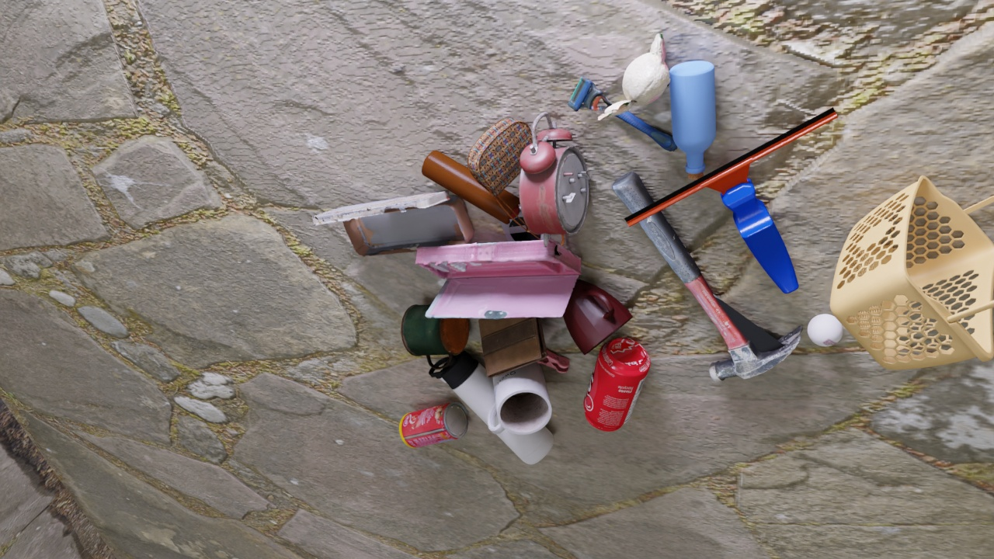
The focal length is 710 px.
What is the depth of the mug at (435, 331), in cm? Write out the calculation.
Opposite edges: (401, 330), (469, 330)
True span ≈ 11.1 cm
Apparent span = 469 - 401 = 68 px
Distance = focal length × true span / apparent span = 710 × 11.1 / 68 = 115.9 cm
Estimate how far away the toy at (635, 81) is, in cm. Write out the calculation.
Opposite edges: (662, 34), (598, 119)
True span ≈ 11.7 cm
Apparent span = √((662 - 598)² + (119 - 34)²) = 106 px
Distance = focal length × true span / apparent span = 710 × 11.7 / 106 = 78.4 cm
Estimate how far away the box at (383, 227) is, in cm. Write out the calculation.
Opposite edges: (316, 225), (465, 203)
True span ≈ 22.3 cm
Apparent span = √((465 - 316)² + (225 - 203)²) = 151 px
Distance = focal length × true span / apparent span = 710 × 22.3 / 151 = 104.9 cm
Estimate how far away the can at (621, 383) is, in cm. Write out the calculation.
Opposite edges: (633, 339), (599, 430)
True span ≈ 14.4 cm
Apparent span = √((633 - 599)² + (430 - 339)²) = 97 px
Distance = focal length × true span / apparent span = 710 × 14.4 / 97 = 105.4 cm
